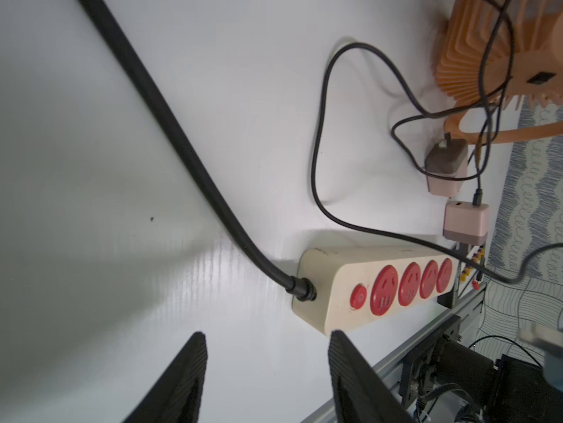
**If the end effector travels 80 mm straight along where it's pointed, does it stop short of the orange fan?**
Yes.

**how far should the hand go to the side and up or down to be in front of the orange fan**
Right 199 mm; up 107 mm.

